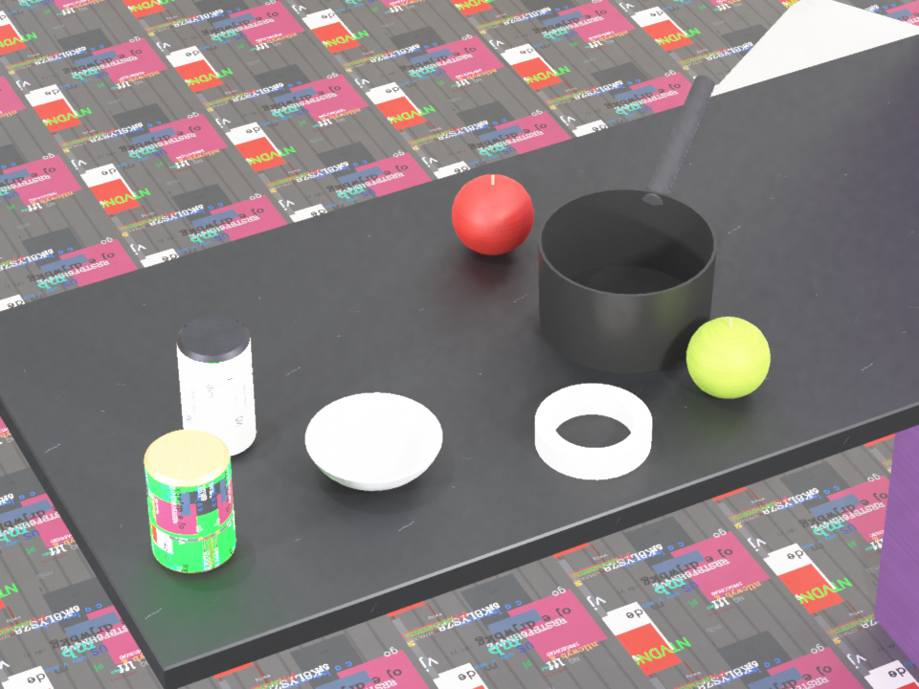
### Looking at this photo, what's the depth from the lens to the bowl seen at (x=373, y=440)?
2.77 m

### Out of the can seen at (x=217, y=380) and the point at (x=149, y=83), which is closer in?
the can seen at (x=217, y=380)

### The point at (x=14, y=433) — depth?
2.81 m

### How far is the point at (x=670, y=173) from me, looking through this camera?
2.94 m

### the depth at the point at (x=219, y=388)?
2.70 m

